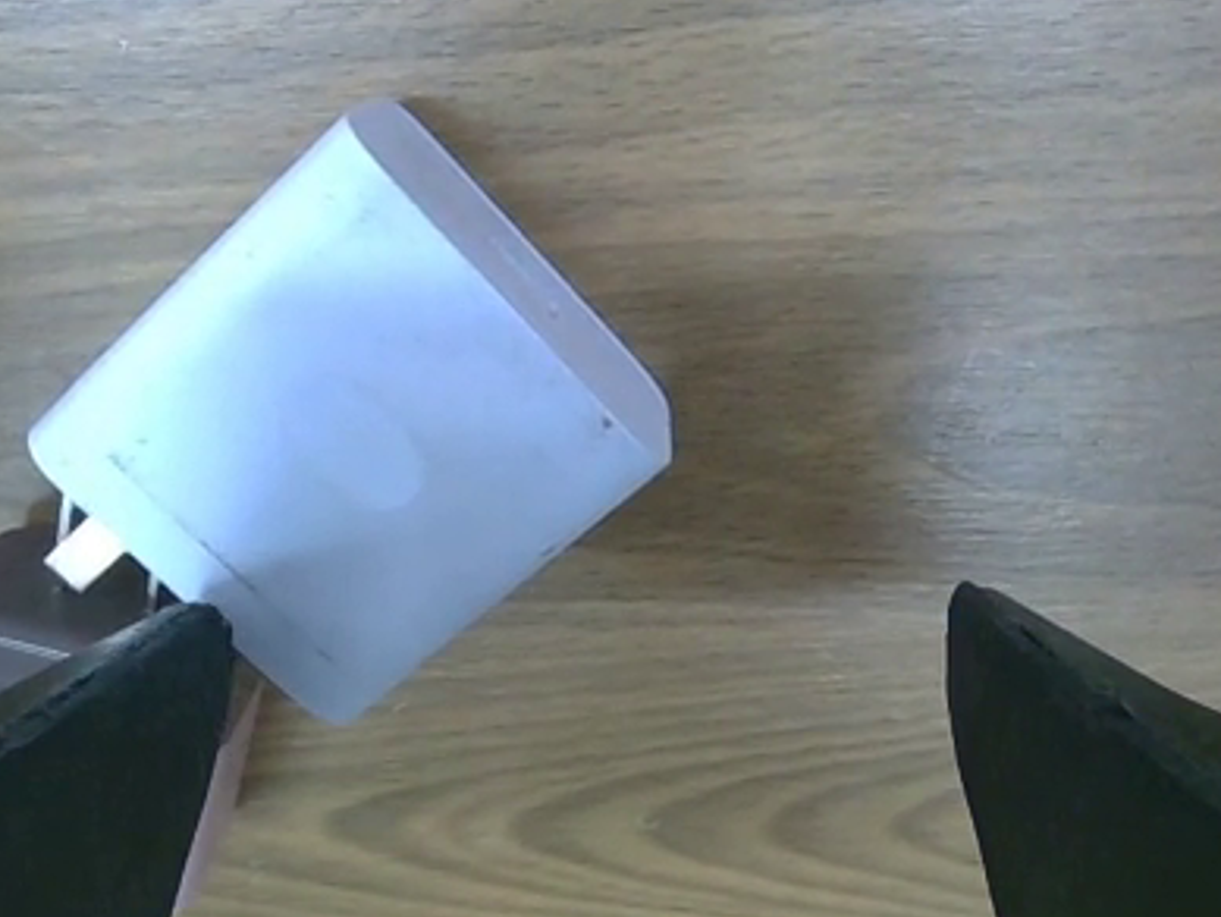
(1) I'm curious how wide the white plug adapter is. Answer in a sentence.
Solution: The white plug adapter is approximately 60 mm in width.
